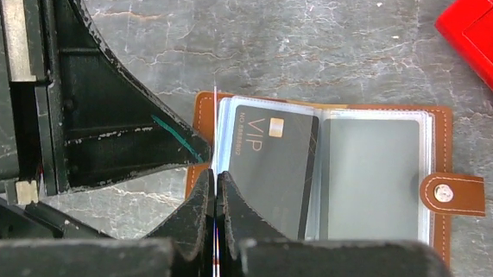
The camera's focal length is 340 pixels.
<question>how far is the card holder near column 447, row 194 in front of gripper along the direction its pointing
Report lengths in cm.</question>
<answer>About 0.6 centimeters along the axis.</answer>
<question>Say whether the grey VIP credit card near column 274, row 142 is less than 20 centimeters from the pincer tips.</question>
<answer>yes</answer>
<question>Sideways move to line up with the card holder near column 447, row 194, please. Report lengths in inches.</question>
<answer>4.8 inches right or so.</answer>
